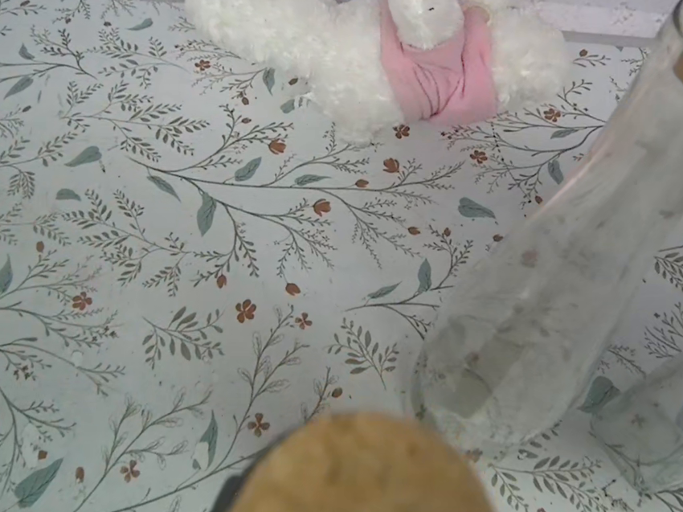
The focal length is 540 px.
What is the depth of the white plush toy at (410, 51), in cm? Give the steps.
Physical size ≈ 30.0 cm
Opposite edges: (200, 29), (566, 69)
Size in pixels = √((566 - 200)² + (69 - 29)²) = 368 px
Distance = focal length × physical size / size in pixels = 540 × 30.0 / 368 = 44.0 cm
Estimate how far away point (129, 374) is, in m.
0.386
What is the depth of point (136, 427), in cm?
36.8
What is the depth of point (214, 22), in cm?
43.4
